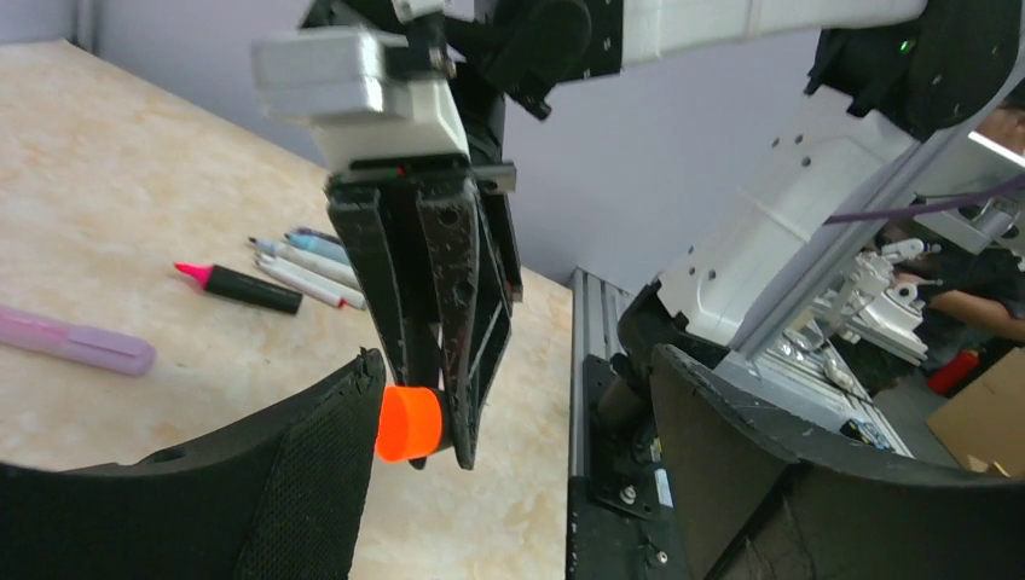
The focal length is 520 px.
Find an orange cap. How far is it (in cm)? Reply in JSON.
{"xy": [411, 428], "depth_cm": 18.3}
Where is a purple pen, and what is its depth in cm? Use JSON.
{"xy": [97, 347], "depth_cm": 32.2}
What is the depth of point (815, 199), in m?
0.363
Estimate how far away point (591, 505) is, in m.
0.426
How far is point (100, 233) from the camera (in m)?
0.416
